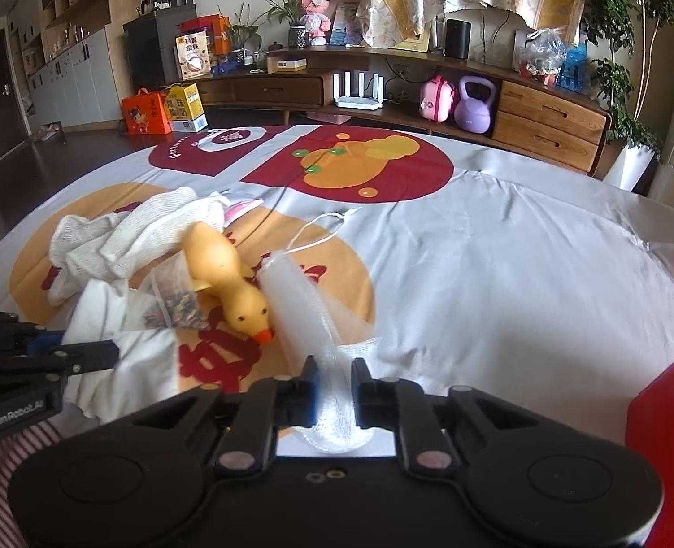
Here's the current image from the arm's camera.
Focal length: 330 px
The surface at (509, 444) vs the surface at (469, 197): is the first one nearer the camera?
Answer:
yes
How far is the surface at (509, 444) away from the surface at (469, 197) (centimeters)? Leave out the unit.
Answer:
30.8
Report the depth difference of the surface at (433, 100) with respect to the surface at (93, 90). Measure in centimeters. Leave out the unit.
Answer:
-76.3
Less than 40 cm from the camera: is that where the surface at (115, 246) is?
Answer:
yes
